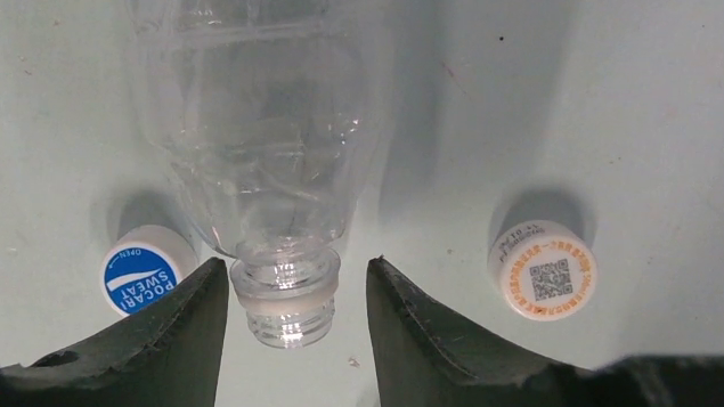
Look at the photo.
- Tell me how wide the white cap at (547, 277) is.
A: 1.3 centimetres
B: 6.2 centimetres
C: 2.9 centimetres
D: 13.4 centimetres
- C
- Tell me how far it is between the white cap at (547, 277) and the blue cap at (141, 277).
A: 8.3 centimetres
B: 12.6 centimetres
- B
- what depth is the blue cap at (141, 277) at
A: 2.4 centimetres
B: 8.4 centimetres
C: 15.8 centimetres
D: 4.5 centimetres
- C
